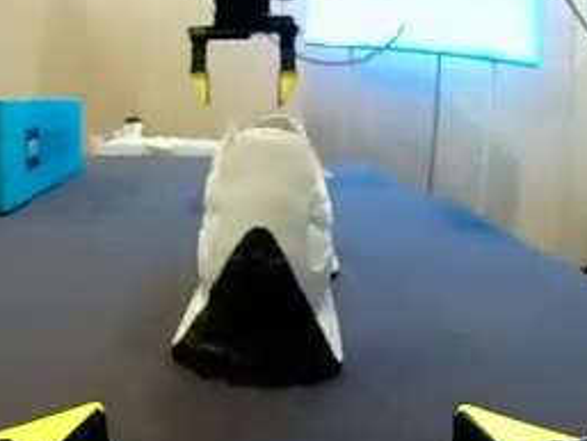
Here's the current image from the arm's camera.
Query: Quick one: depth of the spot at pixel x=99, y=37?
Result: Measured from the camera, the spot at pixel x=99, y=37 is 2.38 m away.
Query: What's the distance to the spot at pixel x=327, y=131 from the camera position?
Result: The camera is separated from the spot at pixel x=327, y=131 by 2.41 m.
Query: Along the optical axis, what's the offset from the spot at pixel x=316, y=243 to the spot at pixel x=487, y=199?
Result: Along the optical axis, the spot at pixel x=487, y=199 is offset behind the spot at pixel x=316, y=243 by 2.14 m.
